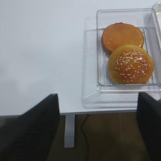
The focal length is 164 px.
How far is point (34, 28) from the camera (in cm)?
43.3
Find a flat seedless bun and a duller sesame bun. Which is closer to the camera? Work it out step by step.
Flat seedless bun: pixel (122, 36), depth ≈ 37.5 cm
Duller sesame bun: pixel (131, 64), depth ≈ 29.8 cm
Comparison: 29.8 < 37.5
Closer: duller sesame bun
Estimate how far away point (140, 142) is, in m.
1.059
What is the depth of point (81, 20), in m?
0.438
